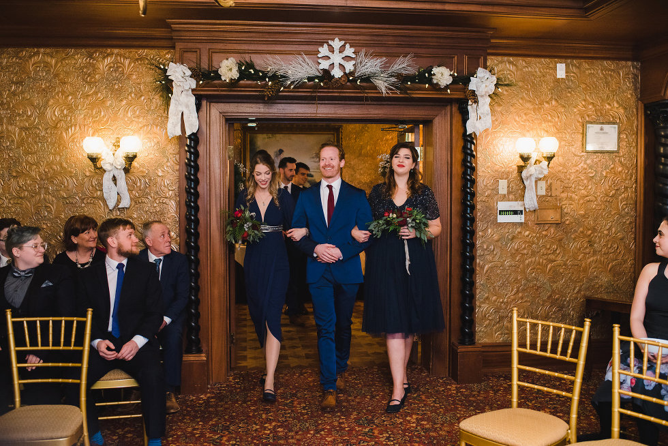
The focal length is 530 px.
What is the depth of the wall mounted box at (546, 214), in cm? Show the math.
Endpoints: (534, 215), (561, 215)
Actual span ≈ 23.9 cm
Apparent span = 561 − 534 = 27 px
Distance from the camera = focal length × actual span ÷ apparent span = 530 × 23.9 ÷ 27 = 469.1 cm
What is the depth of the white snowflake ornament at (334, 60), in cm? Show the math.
Endpoints: (337, 37), (337, 77)
Actual span ≈ 31.9 cm
Apparent span = 77 − 37 = 40 px
Distance from the camera = focal length × actual span ÷ apparent span = 530 × 31.9 ÷ 40 = 422.7 cm
